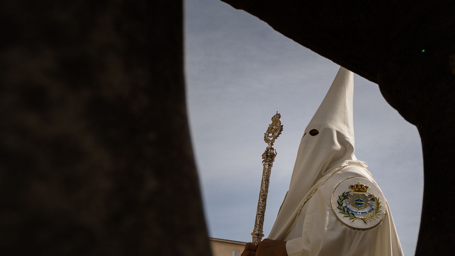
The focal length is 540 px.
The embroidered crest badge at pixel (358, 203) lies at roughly 208.2 centimetres from the camera.
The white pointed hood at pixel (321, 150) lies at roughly 242.4 centimetres from the camera.
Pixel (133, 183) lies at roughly 57.1 centimetres from the camera.
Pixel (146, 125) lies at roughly 58.5 centimetres from the camera.
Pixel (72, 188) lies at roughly 55.1 centimetres from the camera.
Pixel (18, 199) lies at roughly 53.8 centimetres from the camera.
